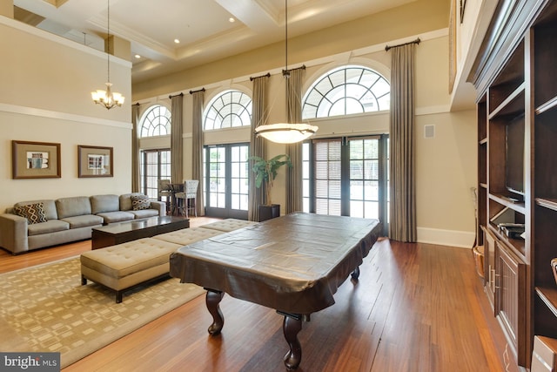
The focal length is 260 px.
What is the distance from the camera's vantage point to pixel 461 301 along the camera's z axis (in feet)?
9.12

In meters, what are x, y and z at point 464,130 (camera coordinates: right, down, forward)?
(3.41, -1.02, 4.82)

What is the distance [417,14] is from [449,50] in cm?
127

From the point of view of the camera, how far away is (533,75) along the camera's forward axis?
5.27 feet

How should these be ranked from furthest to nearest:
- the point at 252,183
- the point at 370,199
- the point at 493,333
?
the point at 252,183
the point at 370,199
the point at 493,333

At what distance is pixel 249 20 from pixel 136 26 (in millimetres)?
3043

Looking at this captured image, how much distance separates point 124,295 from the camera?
2895 millimetres

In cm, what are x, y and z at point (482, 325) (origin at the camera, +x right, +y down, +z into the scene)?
(183, 125, 236)

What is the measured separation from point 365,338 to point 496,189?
210 centimetres

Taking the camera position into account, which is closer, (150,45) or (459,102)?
(459,102)

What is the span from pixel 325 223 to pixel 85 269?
2872 millimetres

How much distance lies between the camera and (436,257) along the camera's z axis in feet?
13.9

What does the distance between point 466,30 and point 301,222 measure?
2663 mm

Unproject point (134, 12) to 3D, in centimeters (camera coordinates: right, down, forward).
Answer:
(-331, -398, 604)

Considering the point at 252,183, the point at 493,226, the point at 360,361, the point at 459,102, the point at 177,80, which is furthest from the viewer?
the point at 177,80

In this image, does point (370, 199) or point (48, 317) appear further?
point (370, 199)

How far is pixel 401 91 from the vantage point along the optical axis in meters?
5.15

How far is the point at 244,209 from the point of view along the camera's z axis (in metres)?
7.60

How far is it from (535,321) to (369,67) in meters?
5.21

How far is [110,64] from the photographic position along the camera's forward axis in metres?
6.65

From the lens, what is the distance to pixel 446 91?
4.89m

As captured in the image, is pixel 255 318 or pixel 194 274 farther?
pixel 255 318

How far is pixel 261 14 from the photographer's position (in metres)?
5.63
